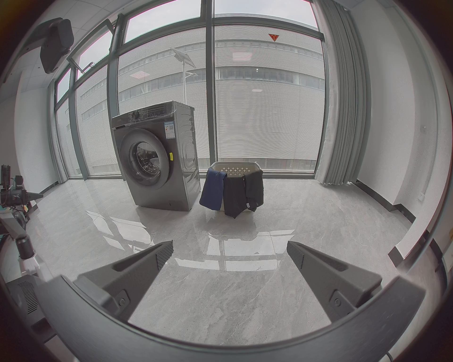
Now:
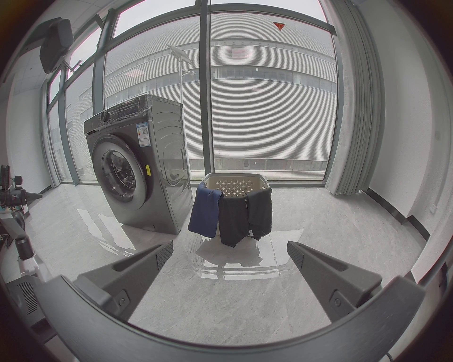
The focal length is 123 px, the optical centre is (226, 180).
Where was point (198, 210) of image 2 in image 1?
[208, 187]
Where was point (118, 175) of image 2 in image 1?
[140, 163]
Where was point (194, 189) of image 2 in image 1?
[202, 178]
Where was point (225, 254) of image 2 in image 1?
[228, 223]
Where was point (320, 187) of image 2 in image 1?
[310, 178]
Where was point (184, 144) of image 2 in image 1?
[195, 140]
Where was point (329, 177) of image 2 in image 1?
[318, 169]
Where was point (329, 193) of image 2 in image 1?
[319, 183]
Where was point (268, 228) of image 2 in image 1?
[261, 200]
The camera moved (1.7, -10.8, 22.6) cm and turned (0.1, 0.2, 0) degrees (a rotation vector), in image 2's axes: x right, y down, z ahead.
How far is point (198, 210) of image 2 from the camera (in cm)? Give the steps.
In image 1: (208, 187)
Lens distortion: small
With the camera's turn undone = (208, 187) rotated by (-0.1, -0.2, 0) degrees = (208, 187)
Shift in y = 187 - 210 = -23 px
Pixels from centre = 187 - 180 = 7 px
Depth = (focal length * move down - pixels from centre * move ahead) / shift = (123 * (-10.8) - 7 * 22.6) / (-23) = (-1328.4 - 158.2) / (-23) = -1486.6 / (-23) = 64.6 cm
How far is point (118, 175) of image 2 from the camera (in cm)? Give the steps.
In image 1: (140, 163)
Lens distortion: too large to triangulate
Estimated depth: about 68.2 cm
